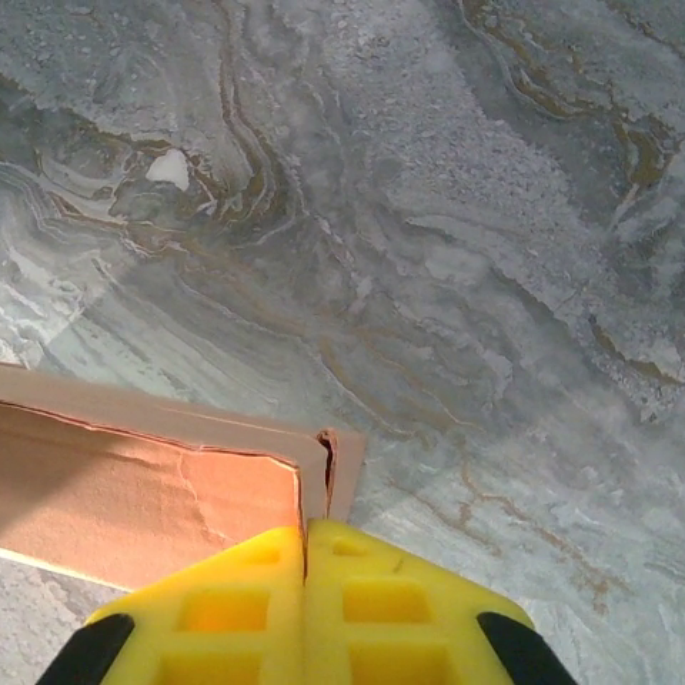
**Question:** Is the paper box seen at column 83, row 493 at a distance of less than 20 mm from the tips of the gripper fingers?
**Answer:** no

